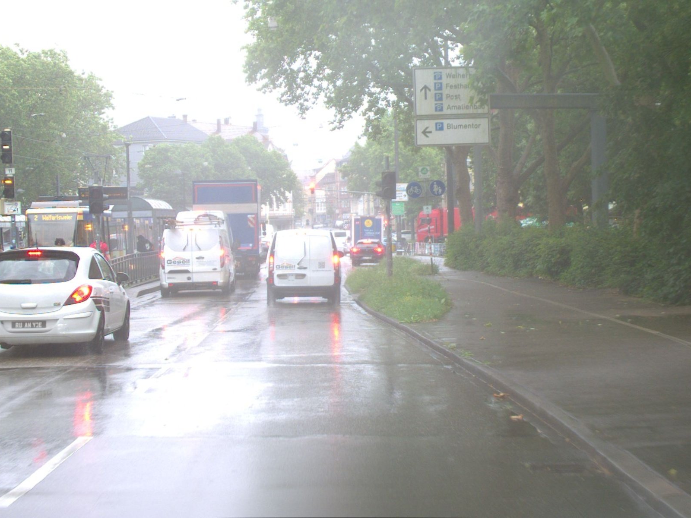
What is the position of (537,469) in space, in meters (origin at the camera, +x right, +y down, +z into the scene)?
(1.29, 1.41, 9.97)

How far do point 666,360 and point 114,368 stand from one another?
682 cm

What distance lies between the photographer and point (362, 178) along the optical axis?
36156 millimetres

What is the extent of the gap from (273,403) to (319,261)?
24.3m

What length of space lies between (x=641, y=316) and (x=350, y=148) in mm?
13507

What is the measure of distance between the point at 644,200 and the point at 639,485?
2005 centimetres

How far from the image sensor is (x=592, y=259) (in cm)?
3424

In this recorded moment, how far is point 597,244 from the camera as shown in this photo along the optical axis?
35.0 meters

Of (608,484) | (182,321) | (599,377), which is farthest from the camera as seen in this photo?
(182,321)

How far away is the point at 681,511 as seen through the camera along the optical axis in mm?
8073

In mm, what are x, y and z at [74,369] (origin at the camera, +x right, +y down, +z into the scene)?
(-3386, 1367, 18450)

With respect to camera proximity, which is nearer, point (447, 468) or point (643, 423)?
point (643, 423)

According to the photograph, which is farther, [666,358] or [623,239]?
[623,239]

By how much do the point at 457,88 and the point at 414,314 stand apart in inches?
447

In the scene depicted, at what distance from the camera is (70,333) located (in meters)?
18.5

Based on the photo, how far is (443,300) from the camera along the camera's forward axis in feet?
88.1

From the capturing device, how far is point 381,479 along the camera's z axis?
9.54 m

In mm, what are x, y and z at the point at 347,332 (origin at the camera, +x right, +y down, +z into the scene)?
(33, 1694, 34189)

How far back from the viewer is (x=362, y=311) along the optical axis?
118 ft

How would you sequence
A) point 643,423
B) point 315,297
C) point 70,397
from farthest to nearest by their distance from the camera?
1. point 315,297
2. point 70,397
3. point 643,423

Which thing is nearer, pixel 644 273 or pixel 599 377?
pixel 599 377

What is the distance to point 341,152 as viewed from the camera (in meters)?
36.1

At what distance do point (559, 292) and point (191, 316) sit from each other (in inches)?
436
